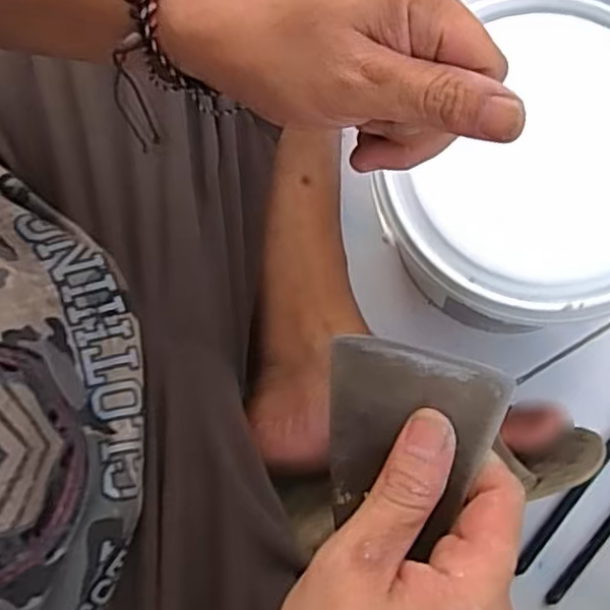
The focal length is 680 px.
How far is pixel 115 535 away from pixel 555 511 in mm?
304

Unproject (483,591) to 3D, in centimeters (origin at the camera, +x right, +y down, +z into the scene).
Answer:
(5.8, 9.0, 21.9)

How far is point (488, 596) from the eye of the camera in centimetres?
21.9

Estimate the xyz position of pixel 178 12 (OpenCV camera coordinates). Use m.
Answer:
(-0.041, -0.101, 0.240)

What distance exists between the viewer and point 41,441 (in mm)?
319

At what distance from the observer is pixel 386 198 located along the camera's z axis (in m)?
0.34

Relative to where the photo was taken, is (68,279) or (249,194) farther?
(249,194)

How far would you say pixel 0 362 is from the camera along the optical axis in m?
0.31

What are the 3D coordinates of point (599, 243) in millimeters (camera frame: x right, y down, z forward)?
(146, -30, 317)

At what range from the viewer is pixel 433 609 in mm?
216

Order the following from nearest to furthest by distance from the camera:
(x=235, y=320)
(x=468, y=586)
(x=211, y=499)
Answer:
(x=468, y=586) → (x=211, y=499) → (x=235, y=320)

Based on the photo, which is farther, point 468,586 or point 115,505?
point 115,505

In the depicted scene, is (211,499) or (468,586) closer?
(468,586)

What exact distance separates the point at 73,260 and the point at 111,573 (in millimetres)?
145

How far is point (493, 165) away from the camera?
33.5 centimetres

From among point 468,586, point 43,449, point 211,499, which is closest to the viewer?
point 468,586

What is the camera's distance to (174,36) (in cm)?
24.4

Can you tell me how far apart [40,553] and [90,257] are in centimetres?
12.9

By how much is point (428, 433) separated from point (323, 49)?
137 mm

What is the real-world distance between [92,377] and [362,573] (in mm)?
182

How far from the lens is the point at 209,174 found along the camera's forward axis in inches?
15.71

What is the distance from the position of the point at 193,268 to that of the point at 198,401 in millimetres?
70

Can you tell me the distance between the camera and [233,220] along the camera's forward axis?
428mm
